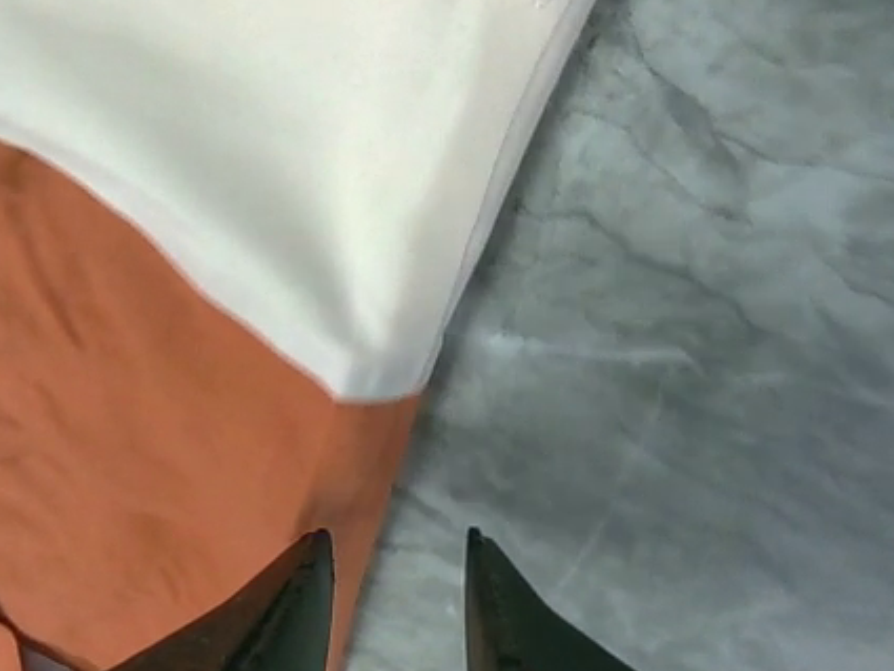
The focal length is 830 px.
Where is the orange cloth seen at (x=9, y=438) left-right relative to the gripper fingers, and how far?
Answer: 9.4 cm left
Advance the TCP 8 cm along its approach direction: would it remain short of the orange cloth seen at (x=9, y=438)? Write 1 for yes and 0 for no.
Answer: 0
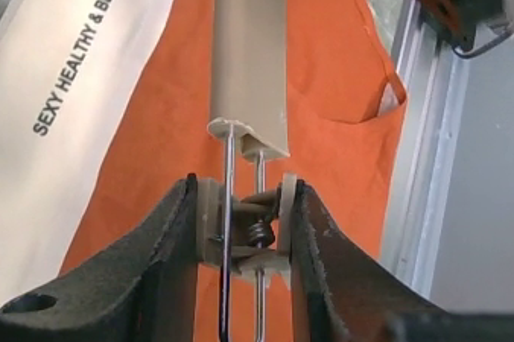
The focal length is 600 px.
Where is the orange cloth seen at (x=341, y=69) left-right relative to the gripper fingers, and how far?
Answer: 5.3 cm right
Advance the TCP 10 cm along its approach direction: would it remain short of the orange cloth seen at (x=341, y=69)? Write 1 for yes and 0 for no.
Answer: 1
